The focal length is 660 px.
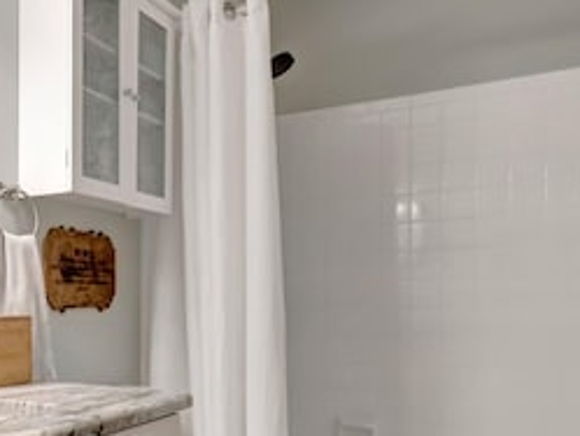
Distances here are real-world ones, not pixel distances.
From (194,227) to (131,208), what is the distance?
0.23 meters

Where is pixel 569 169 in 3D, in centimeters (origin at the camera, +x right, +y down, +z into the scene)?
(100, -16, 283)

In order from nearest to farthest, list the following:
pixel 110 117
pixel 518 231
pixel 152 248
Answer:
pixel 110 117
pixel 152 248
pixel 518 231

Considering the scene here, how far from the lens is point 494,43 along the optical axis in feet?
10.0

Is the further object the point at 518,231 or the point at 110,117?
the point at 518,231

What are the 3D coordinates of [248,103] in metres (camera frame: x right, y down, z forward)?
(-0.15, -0.35, 2.16)

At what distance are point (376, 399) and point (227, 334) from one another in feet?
3.69

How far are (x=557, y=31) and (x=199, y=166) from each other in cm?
161

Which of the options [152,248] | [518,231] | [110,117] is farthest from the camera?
[518,231]

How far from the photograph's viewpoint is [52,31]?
5.67 feet

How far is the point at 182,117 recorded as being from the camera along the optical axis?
2.21 m

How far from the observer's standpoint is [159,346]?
2160 mm

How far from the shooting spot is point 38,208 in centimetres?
185

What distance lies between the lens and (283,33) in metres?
3.38

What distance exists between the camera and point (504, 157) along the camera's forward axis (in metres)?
2.92

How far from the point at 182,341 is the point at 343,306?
3.42 feet

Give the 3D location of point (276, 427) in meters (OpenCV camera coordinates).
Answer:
(-0.05, 0.65, 2.03)

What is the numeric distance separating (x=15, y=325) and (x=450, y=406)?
1990mm

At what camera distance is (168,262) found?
7.17 ft

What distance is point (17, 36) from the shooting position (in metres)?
1.74

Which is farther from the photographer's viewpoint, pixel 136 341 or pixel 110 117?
pixel 136 341

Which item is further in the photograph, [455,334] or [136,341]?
[455,334]

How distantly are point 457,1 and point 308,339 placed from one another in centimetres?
154
